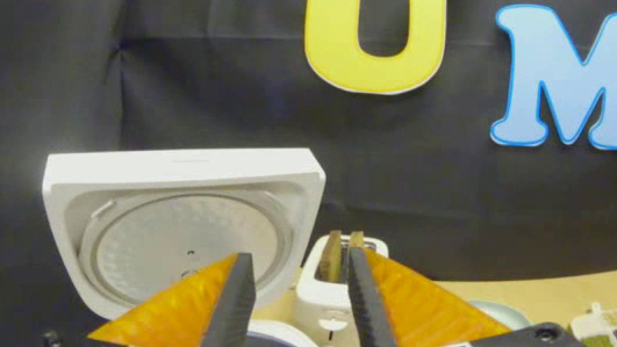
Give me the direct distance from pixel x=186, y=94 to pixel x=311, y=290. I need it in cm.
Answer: 59.5 cm.
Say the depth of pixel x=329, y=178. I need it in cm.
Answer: 79.1 cm.
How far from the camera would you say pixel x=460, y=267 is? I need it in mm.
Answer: 788 mm.
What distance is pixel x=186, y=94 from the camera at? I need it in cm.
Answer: 84.0 cm.
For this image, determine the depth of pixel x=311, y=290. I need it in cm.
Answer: 52.9 cm.
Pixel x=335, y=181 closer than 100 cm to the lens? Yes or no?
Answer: Yes.
